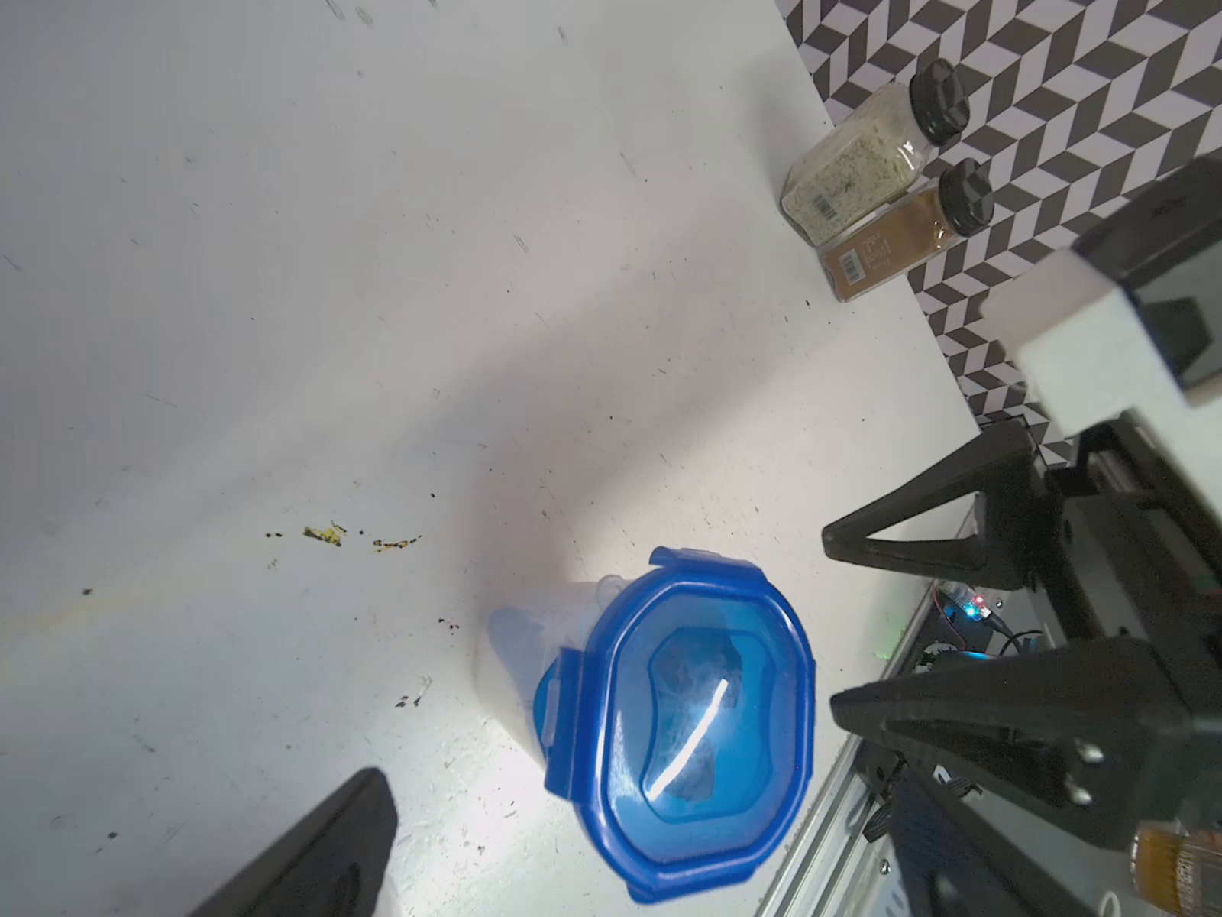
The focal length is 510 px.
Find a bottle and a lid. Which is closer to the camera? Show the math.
Bottle: pixel (861, 166), depth ≈ 34.4 cm
Lid: pixel (683, 695), depth ≈ 14.5 cm
Compare the depths: 14.5 < 34.4
Closer to the camera: lid
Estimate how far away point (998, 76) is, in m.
0.395
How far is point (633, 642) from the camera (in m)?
0.136
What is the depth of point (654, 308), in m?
0.328
